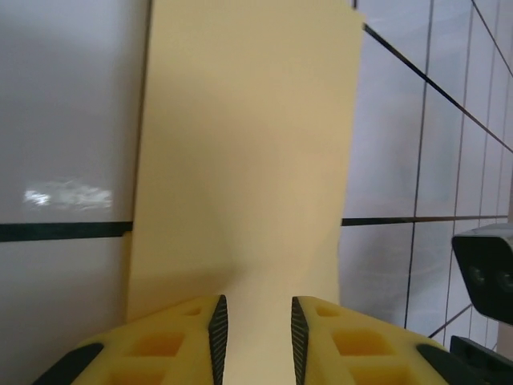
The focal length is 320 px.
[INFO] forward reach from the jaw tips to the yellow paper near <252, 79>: 0.05 meters.
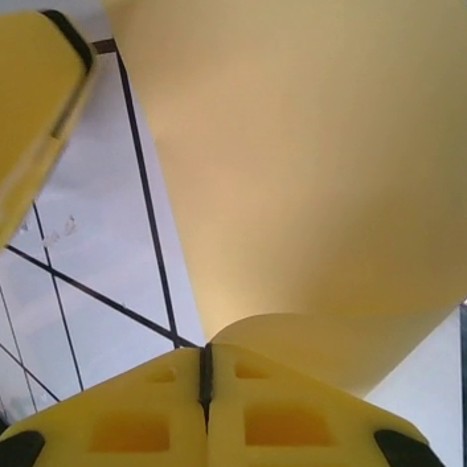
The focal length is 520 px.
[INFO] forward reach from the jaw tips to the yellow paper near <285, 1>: 0.04 meters.
